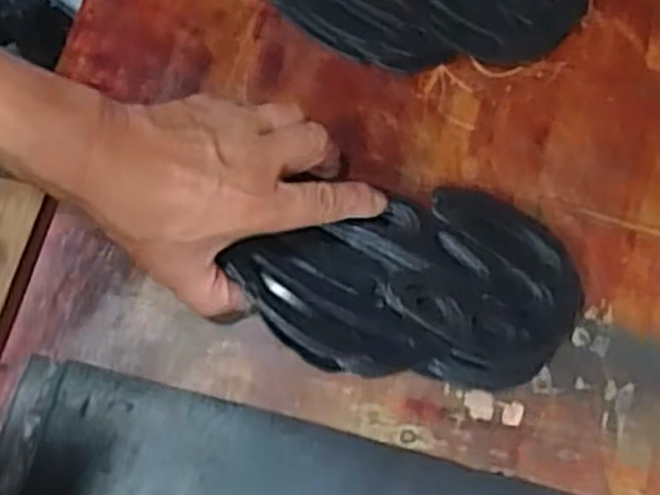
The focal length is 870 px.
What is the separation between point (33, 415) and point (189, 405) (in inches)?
3.49

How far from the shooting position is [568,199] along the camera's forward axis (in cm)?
54.0

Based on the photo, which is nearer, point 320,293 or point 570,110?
point 320,293

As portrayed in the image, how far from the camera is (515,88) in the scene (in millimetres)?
549

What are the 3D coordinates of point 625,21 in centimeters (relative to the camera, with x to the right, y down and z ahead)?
(18.9, -14.6, 56.0)

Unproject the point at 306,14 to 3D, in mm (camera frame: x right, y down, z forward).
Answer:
(-15, -152, 557)

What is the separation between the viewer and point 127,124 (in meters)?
0.427

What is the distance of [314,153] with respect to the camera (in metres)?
0.480

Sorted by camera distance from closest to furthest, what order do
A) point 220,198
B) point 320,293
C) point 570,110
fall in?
point 220,198
point 320,293
point 570,110

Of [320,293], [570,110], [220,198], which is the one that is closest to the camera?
[220,198]

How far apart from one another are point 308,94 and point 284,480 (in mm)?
234

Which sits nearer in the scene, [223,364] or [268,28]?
[223,364]

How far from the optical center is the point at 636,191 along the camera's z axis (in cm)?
53.8

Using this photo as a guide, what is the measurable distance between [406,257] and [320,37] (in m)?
0.157

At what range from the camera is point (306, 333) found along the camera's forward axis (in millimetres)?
482

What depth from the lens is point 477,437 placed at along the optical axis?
0.502 m

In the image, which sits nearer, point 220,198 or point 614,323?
point 220,198

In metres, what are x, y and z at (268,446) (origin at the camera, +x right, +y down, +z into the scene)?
(-0.036, 0.114, 0.498)

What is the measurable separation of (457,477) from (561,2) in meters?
0.300

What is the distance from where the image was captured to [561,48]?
55.3cm

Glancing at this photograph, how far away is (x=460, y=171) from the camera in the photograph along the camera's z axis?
540 millimetres

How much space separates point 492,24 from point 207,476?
1.063ft

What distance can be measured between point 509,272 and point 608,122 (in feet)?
0.415
